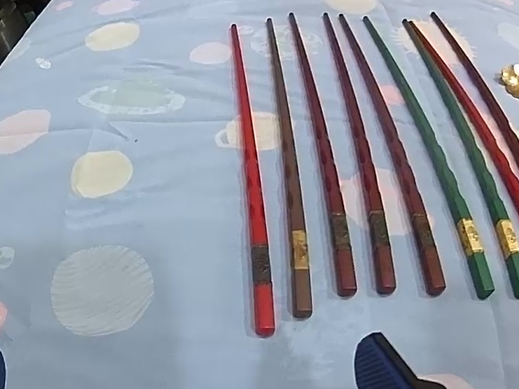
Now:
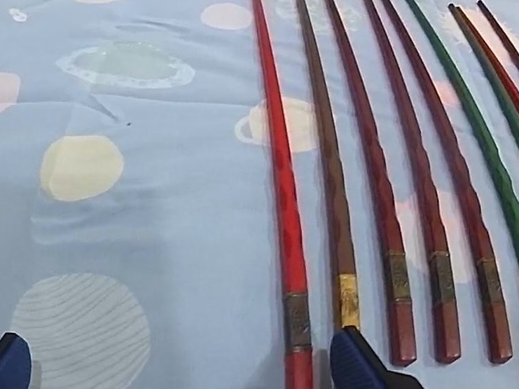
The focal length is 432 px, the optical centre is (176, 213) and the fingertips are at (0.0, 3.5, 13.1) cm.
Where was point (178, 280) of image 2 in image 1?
[174, 245]
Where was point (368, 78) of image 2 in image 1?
[323, 90]
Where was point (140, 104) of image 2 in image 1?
[144, 126]
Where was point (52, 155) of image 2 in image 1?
[78, 166]
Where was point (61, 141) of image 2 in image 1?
[84, 156]
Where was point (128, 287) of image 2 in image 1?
[137, 252]
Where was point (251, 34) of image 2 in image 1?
[230, 66]
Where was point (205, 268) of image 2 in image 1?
[193, 235]
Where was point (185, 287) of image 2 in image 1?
[179, 249]
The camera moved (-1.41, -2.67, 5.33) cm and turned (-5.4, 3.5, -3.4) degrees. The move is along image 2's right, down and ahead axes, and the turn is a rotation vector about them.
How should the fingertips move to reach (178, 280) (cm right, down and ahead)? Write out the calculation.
Match in image 1: (174, 245)
Lens distortion: small
Without the rotation = (174, 245) rotated by (5.4, -3.5, 3.4) degrees = (147, 203)
Disparity in y = 203 − 280 = -77 px
Pixels from centre = 203 − 213 = -10 px
Depth = (focal length × move down − pixels from centre × move ahead) / disparity = (432 × (-2.67) − (-10) × 5.33) / (-77) = (-1153.44 − (-53.3)) / (-77) = -1100.14 / (-77) = 14.3 cm
Right of the camera = (x − centre x) × depth / focal length = (178 − 176) × 14.3 / 432 = 0.1 cm
Down from the camera = (y − centre y) × depth / focal length = (280 − 213) × 14.3 / 432 = 2.2 cm
From the fingertips = (right, down, depth) − fingertips = (0.1, 2.2, 14.3) − (0.0, 3.5, 13.1) = (0.1, -1.3, 1.2) cm
If I closed now, would that point be between the fingertips? no
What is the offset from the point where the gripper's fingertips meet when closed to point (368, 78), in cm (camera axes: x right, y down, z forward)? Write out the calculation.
Match in image 1: (323, 90)
Lens distortion: too large to triangulate
Depth ≈ 18.9 cm
Right of the camera ≈ 9.4 cm
Down from the camera ≈ -6.6 cm
From the fingertips = (right, down, depth) − fingertips = (9.4, -6.6, 18.9) − (0.0, 3.5, 13.1) = (9.4, -10.1, 5.8) cm
If I closed now, would that point be between the fingertips? no
